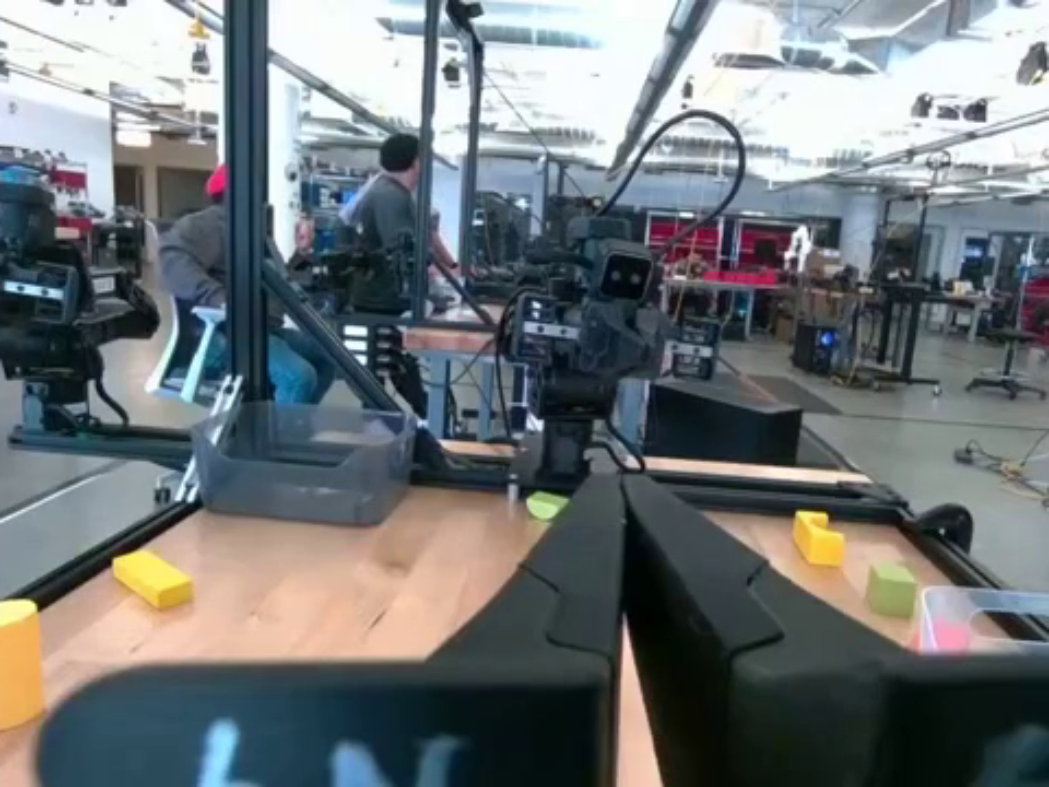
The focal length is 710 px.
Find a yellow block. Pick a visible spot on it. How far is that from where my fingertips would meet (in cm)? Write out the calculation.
Where the fingertips would meet: at (634, 512), depth ≈ 10.9 cm
Yellow block: at (3, 624), depth ≈ 37.2 cm
Forward = object depth − fingertip depth = 37.2 − 10.9 = 26.3 cm
Right of the fingertips ≈ -31.1 cm
Down from the fingertips ≈ 10.6 cm
Straight-line distance = √(forward² + right² + down²) = √(26.3² + (-31.1)² + 10.6²) = 42.1 cm
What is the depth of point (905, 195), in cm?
521.4
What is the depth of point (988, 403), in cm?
522.8
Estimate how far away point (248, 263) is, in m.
0.803
